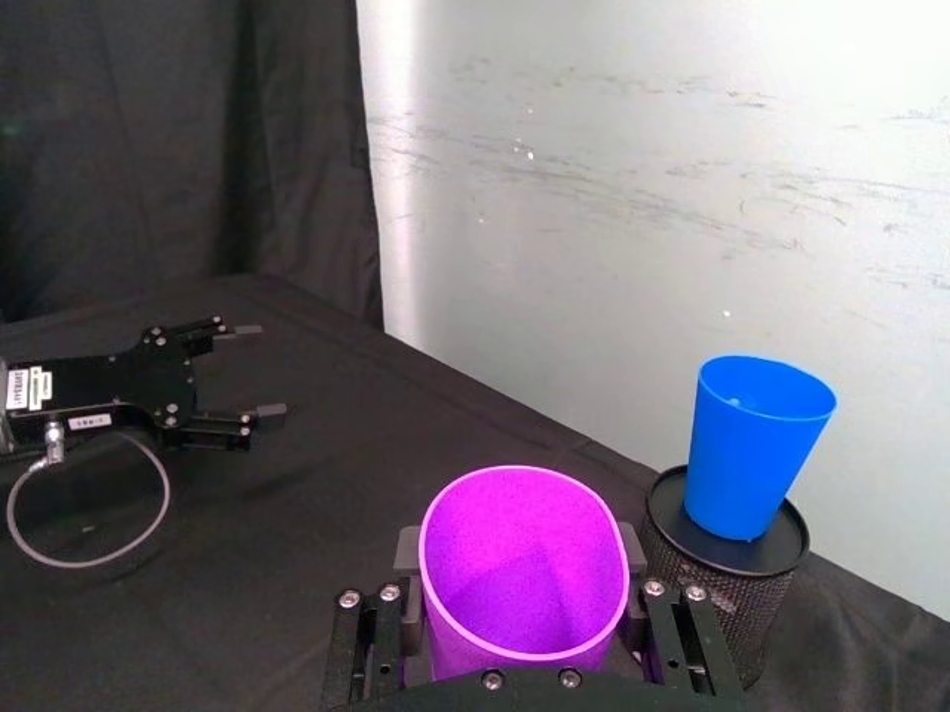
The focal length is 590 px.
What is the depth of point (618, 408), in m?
0.878
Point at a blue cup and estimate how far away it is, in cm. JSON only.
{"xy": [747, 481], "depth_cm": 27.9}
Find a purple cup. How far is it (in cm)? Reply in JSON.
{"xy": [523, 556], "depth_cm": 16.9}
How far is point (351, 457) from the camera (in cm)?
50.0
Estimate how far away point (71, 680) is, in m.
0.315
